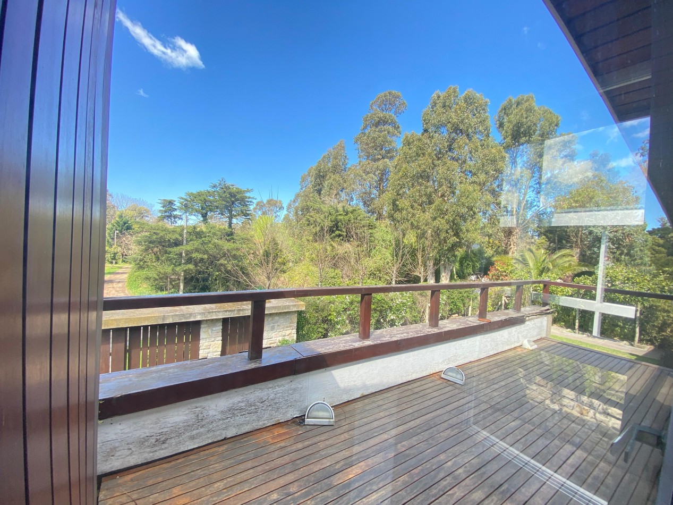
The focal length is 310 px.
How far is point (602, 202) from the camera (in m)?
2.360
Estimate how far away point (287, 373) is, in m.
3.535
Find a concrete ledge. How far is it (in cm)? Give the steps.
Pixel: (294, 388)
Endpoints: (98, 431), (549, 317)
Span in pixels = √((549 - 98)² + (431 - 317)²) = 465 px
Physical span ≈ 525.0 cm
Distance = focal length × physical span / span in pixels = 310 × 525.0 / 465 = 350.0 cm
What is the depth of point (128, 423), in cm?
280.7
